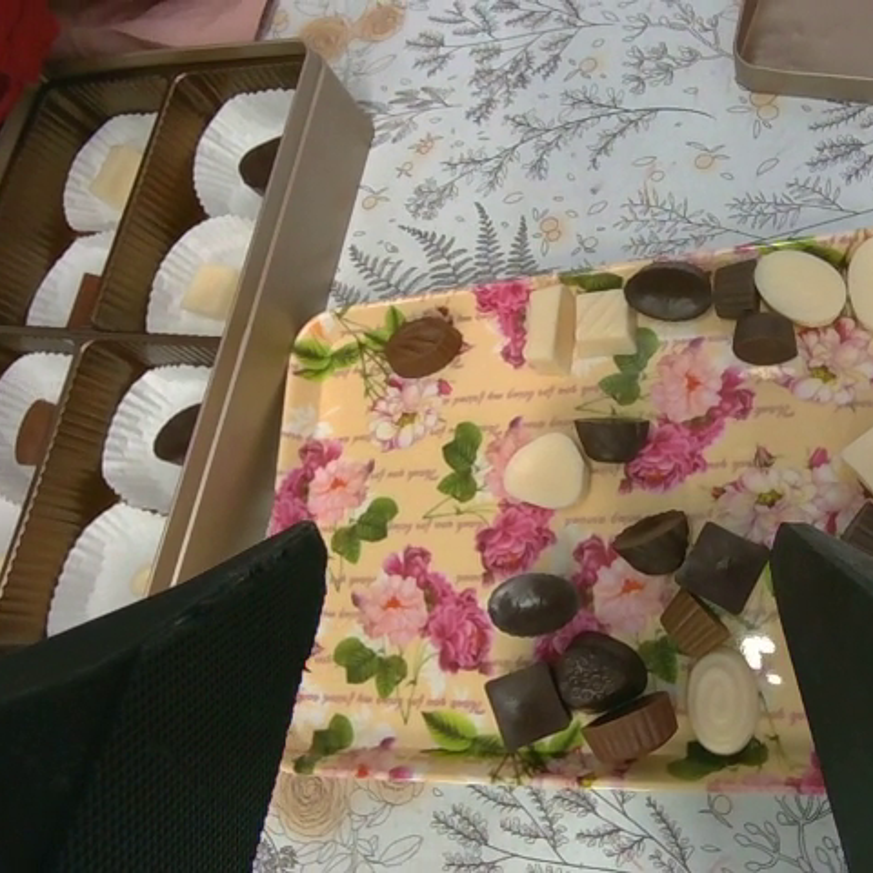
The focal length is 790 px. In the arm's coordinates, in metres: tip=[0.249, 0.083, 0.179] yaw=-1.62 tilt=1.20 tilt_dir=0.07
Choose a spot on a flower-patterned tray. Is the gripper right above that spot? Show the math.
Flower-patterned tray: pixel (401, 444)
Where the gripper would land: (679, 615)
Error right in the image ~ -0.127 m
Error up in the image ~ 0.084 m
Image right, in the arm's axes = (cos(yaw), sin(yaw)) = (cos(-1.62), sin(-1.62)) = (-0.049, -0.999)
Image up, in the arm's axes = (-sin(yaw), cos(yaw)) = (0.999, -0.049)
Move = error right * image right + error up * image up = -0.127 * (-0.049, -0.999) + 0.084 * (0.999, -0.049) = (0.090, 0.123) m
New position = tip + move = (0.249, 0.083) + (0.090, 0.123) = (0.339, 0.206) m
Length of the move = sqrt(0.090**2 + 0.123**2) = 0.152 m
Lined up (within 0.02 m)? 0.152 >= 0.02, so no
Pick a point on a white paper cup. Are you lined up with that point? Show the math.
White paper cup: pixel (164, 391)
Where the gripper would land: (679, 615)
Error right in the image ~ -0.262 m
Error up in the image ~ 0.122 m
Image right, in the arm's axes = (cos(yaw), sin(yaw)) = (cos(-1.62), sin(-1.62)) = (-0.049, -0.999)
Image up, in the arm's axes = (-sin(yaw), cos(yaw)) = (0.999, -0.049)
Move = error right * image right + error up * image up = -0.262 * (-0.049, -0.999) + 0.122 * (0.999, -0.049) = (0.135, 0.256) m
New position = tip + move = (0.249, 0.083) + (0.135, 0.256) = (0.384, 0.339) m
Length of the move = sqrt(0.135**2 + 0.256**2) = 0.289 m
Lined up (within 0.02 m)? 0.289 >= 0.02, so no
